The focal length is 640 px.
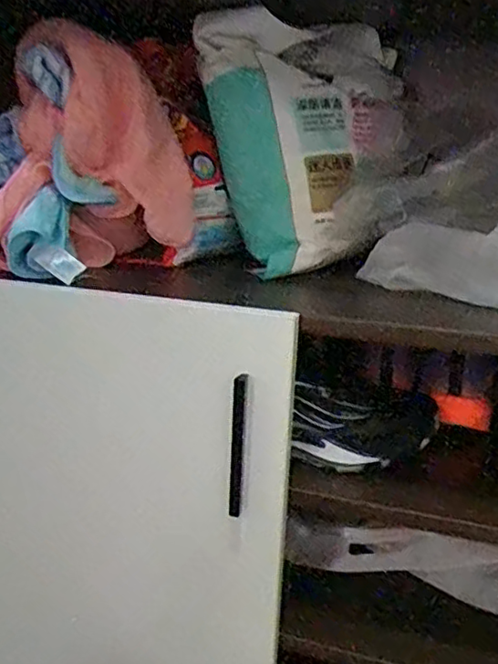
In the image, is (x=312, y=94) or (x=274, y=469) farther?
(x=312, y=94)

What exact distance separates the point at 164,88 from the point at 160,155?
0.080m

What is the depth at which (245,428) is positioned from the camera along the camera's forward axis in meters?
0.623

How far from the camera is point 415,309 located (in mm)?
721

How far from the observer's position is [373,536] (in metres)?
0.804

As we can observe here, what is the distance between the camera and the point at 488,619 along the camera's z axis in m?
0.761

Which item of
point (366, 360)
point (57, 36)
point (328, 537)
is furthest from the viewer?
point (328, 537)

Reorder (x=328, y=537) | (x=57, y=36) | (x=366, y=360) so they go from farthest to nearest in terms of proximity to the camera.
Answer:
(x=328, y=537), (x=366, y=360), (x=57, y=36)

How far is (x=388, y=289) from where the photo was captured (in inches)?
27.97

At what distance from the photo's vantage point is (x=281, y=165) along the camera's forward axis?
74.4cm

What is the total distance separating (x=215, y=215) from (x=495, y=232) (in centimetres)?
34.1

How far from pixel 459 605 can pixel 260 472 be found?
13.28 inches

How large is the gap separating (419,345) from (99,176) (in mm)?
421

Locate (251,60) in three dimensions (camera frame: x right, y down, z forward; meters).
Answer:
(0.003, -0.309, 0.736)

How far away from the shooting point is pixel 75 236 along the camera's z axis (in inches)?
30.84

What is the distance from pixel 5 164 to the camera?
810mm

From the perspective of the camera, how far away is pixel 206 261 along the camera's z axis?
0.850 m

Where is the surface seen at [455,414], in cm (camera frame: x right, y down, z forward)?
(24.4, 9.7, 76.1)

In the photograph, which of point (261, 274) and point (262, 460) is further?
point (261, 274)

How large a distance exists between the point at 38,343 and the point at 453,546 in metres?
0.564

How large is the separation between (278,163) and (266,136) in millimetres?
35

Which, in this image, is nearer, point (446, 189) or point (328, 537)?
point (446, 189)

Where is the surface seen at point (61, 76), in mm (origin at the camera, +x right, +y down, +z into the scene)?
(-201, -273, 686)
